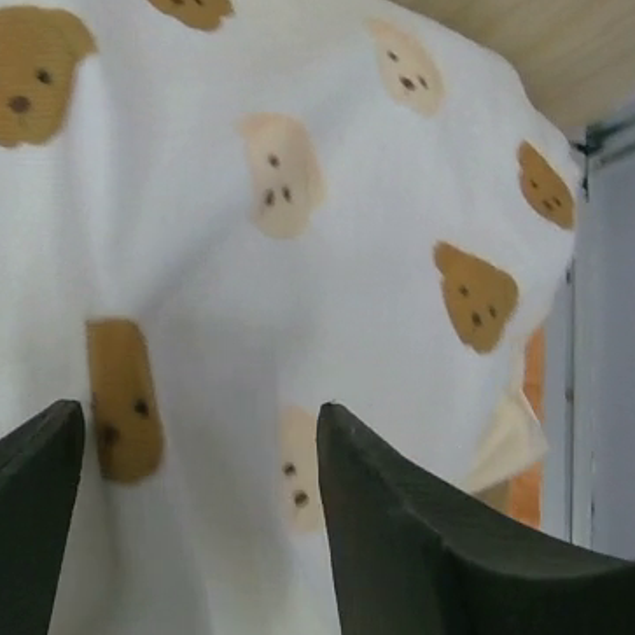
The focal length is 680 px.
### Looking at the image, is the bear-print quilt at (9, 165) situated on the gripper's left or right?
left

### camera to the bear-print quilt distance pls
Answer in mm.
157

